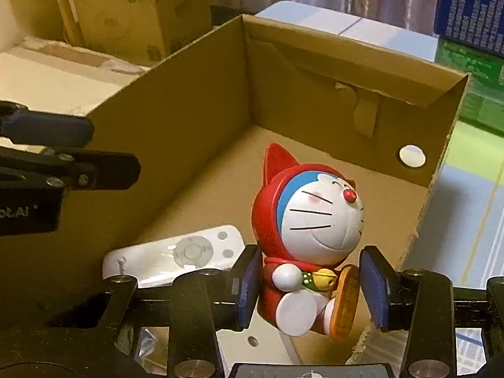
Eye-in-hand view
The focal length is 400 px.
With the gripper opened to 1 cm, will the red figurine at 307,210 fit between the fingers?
no
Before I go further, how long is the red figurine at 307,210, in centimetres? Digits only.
5.8
